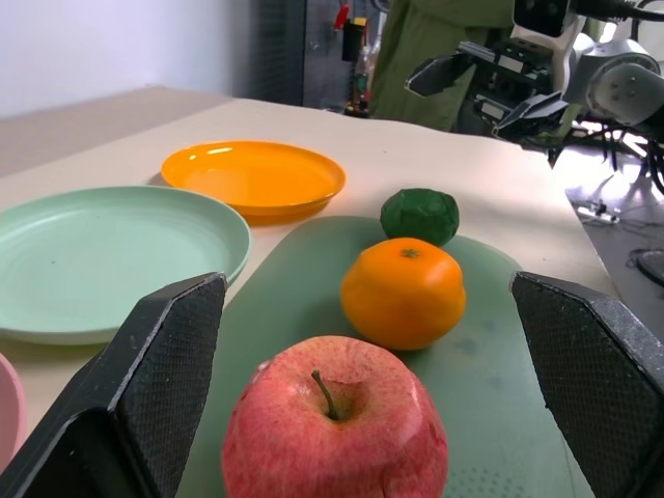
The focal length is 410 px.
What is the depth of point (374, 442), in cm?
11.8
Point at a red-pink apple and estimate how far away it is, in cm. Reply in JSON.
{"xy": [286, 450], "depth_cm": 11.7}
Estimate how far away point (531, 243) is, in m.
0.394
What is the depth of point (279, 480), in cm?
11.4
